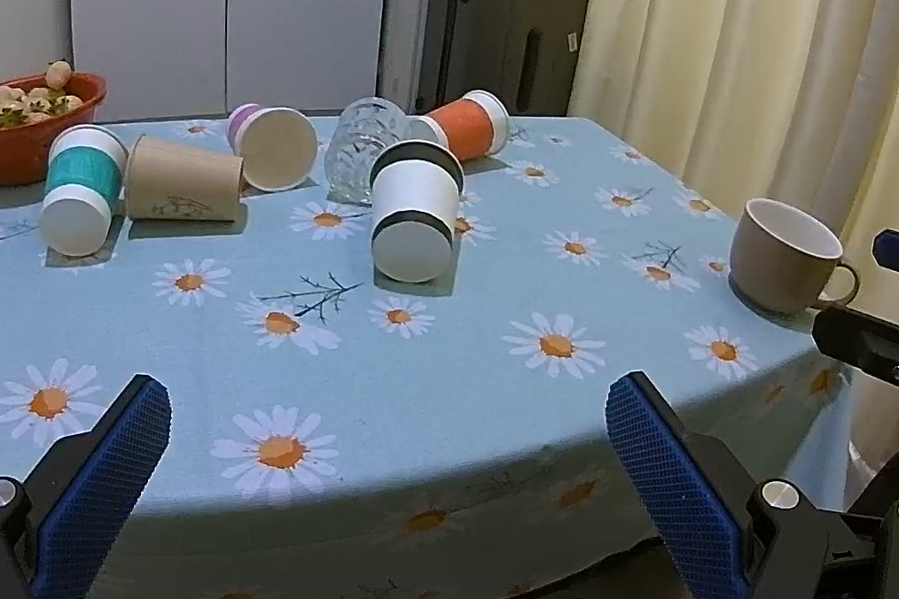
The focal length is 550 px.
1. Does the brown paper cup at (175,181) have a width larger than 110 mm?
no
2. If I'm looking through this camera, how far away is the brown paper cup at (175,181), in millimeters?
386 mm
